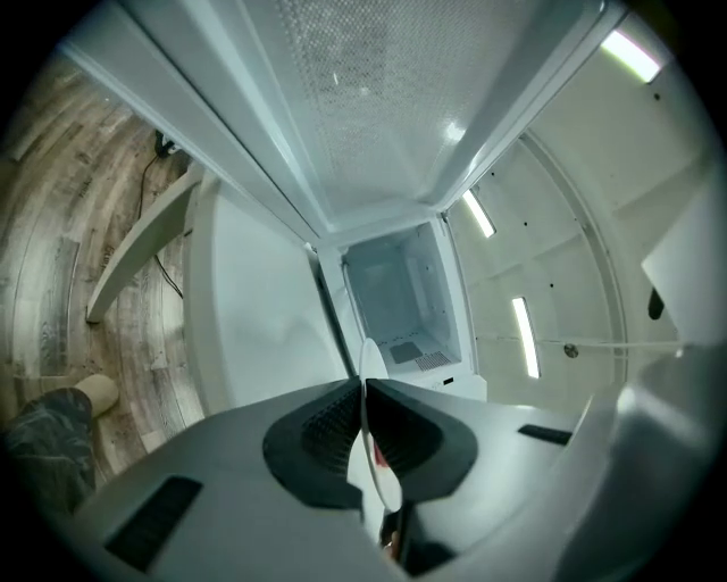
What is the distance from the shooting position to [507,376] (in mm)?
3016

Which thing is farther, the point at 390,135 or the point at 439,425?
the point at 390,135

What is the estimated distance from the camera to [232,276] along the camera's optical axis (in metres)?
0.093

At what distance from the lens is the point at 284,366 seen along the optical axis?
0.406ft

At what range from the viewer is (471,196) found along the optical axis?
7.171 ft

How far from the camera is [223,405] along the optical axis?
6.4 centimetres

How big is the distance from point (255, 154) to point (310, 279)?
0.687 ft

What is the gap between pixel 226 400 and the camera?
0.064 m

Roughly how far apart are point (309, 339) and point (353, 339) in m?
0.109

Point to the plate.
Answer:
[372, 365]

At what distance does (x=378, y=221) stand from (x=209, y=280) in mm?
220

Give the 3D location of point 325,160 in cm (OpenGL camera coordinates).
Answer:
(-2.7, 10.1, -11.0)

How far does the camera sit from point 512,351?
283.1cm

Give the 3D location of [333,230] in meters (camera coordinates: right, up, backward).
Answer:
(-0.039, 0.087, -0.226)

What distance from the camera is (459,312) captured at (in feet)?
0.940

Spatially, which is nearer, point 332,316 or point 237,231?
point 237,231

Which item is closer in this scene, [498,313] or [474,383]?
[474,383]

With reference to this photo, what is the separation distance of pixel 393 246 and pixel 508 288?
363.9 cm
